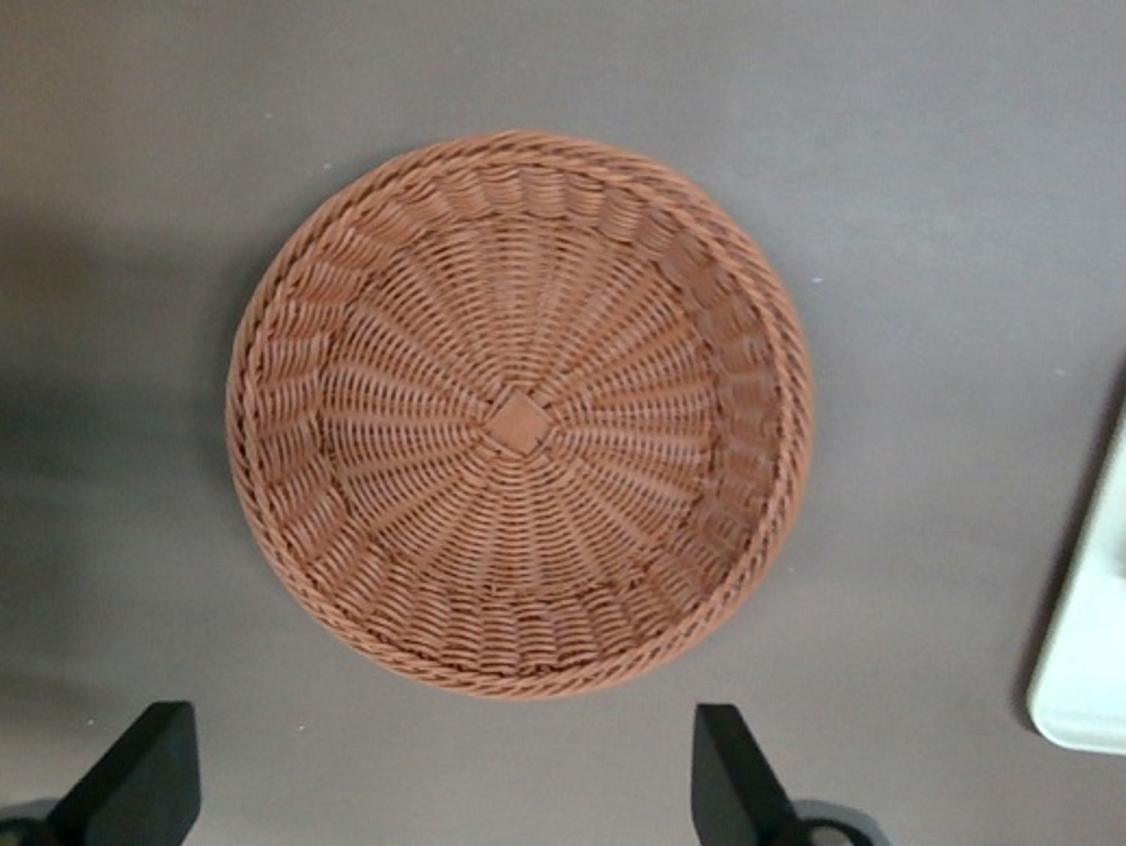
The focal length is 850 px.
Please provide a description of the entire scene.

A shallow, round, brown woven basket rests empty on a grey surface, viewed from above. Part of a pale, flat object with a rounded corner is visible at the right edge. The two dark fingers of a gripper extend into view along the bottom.

how wide is the basket at (520, 414), more than 500 millimetres? Answer in JSON.

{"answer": false}

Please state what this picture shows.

The picture shows an empty, round, reddish-brown woven basket on a plain grey surface, with part of a pale object at the right edge and two dark gripper fingers at the bottom.

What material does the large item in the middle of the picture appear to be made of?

Woven wicker or a similar material.

Find the distance between the basket at (520, 414) and the camera. (Unit: mm) Answer in JSON.

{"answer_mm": 459}

